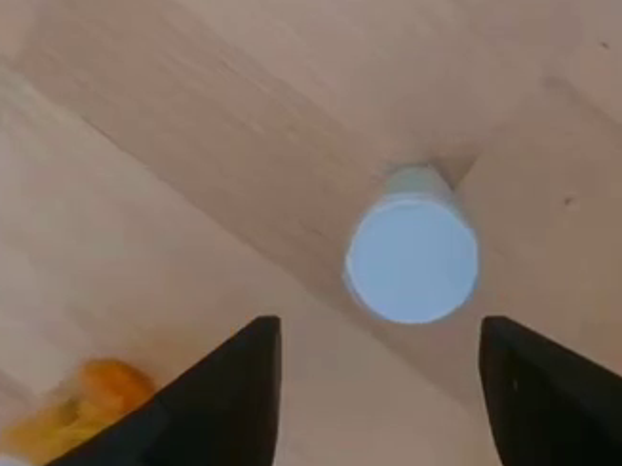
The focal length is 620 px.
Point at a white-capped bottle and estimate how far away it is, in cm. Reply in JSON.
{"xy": [411, 255], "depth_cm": 11.7}
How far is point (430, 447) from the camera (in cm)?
19.9
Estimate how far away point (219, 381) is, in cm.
7.8
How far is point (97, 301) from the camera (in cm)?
20.2
